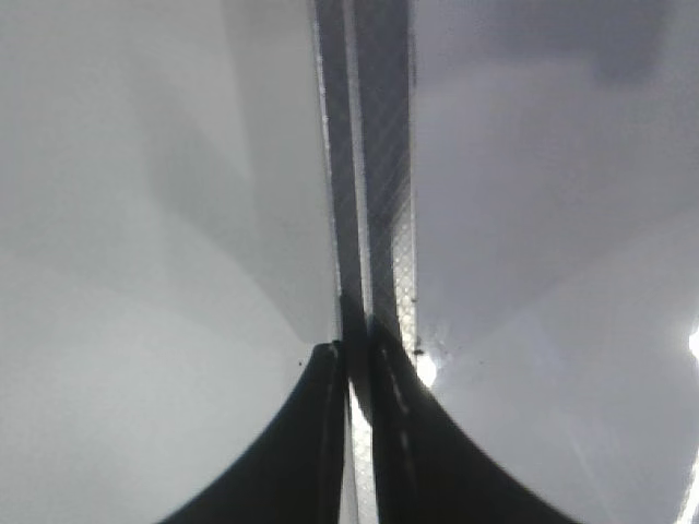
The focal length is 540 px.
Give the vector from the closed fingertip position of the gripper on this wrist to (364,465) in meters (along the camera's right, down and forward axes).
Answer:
(0.001, 0.023, 0.014)

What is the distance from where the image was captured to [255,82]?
9.1 centimetres

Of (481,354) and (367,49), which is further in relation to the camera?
(481,354)

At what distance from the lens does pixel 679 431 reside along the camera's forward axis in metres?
0.132

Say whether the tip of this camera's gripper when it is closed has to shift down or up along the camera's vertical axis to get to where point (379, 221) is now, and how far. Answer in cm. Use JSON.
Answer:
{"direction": "up", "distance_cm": 3.6}

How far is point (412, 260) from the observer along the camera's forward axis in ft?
0.350

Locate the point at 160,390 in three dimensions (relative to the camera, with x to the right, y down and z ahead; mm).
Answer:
(-41, 32, 117)

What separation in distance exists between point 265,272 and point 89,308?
3.6 cm

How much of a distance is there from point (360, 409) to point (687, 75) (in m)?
0.093

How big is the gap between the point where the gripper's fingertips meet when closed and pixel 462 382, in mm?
23

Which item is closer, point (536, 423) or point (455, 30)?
point (455, 30)

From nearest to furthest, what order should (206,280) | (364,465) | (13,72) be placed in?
1. (13,72)
2. (206,280)
3. (364,465)

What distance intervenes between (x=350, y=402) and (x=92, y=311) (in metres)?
0.058

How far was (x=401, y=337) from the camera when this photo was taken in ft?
0.380

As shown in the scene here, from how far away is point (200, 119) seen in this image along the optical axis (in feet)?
0.306

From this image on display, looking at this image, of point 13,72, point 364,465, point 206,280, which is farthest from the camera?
point 364,465

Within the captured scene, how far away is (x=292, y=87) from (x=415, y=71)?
0.070 ft

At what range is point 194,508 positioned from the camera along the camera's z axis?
64mm

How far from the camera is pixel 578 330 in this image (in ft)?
0.384

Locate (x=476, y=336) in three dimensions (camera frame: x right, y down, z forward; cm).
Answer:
(2.7, 2.0, 11.6)

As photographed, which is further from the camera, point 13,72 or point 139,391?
point 139,391

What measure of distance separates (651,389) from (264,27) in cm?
11.5

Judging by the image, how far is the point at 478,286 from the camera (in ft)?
0.363

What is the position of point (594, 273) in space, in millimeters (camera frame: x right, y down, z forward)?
(50, 6, 111)

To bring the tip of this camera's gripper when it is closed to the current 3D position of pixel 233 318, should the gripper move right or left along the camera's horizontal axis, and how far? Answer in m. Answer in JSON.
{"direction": "left", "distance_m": 0.026}

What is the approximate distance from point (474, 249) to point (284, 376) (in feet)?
0.164

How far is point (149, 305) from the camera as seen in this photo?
4.28 inches
